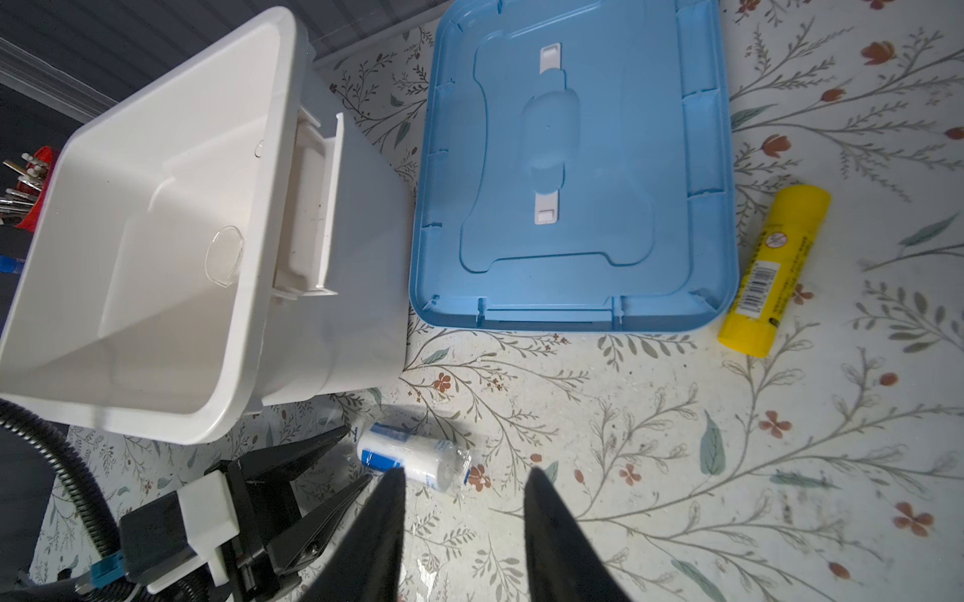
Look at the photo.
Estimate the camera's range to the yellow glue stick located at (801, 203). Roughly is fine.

0.20 m

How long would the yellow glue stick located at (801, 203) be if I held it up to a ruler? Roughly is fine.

0.10 m

